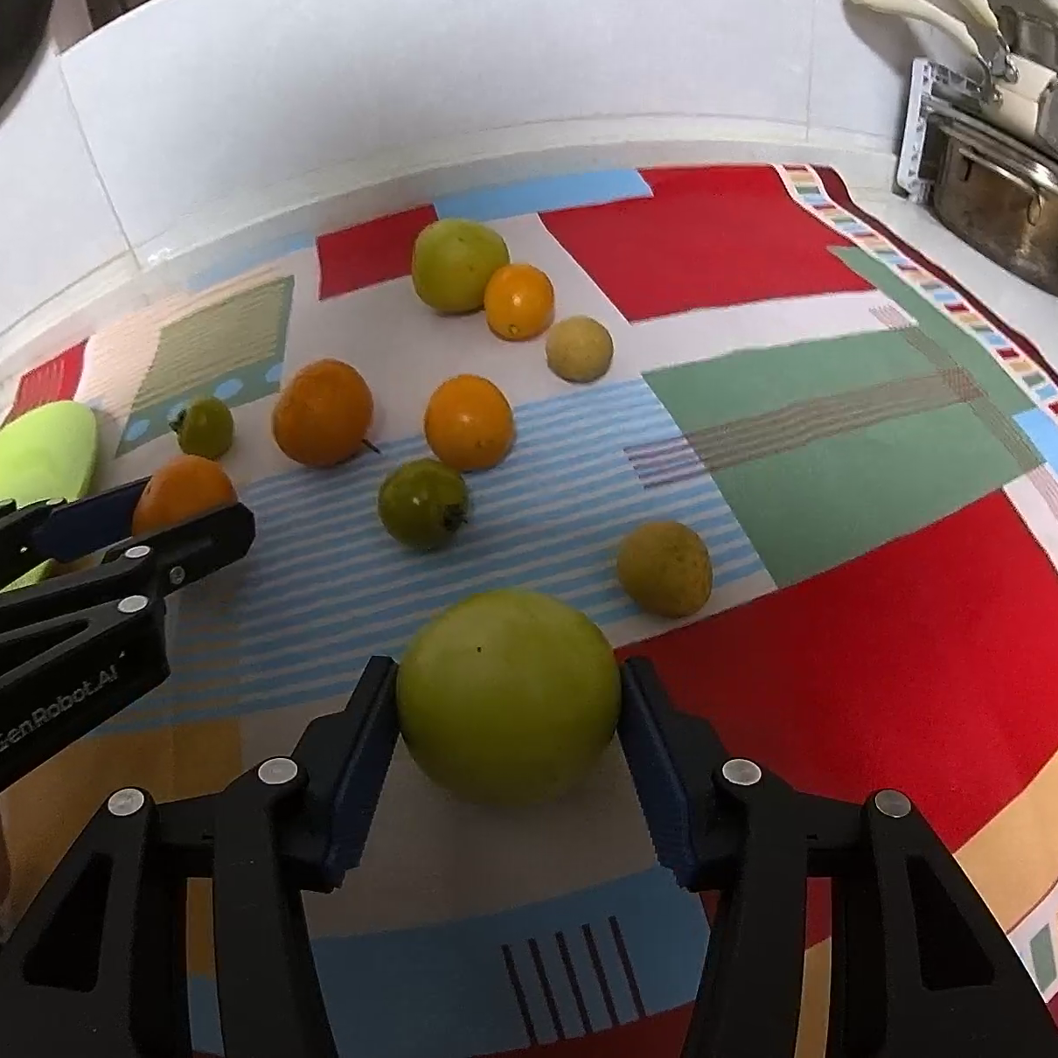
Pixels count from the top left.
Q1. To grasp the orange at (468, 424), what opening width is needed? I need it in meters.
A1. 0.031

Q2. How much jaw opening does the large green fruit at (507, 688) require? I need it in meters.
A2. 0.044

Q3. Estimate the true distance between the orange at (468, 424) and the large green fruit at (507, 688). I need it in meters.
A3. 0.106

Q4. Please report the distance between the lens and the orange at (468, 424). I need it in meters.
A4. 0.177

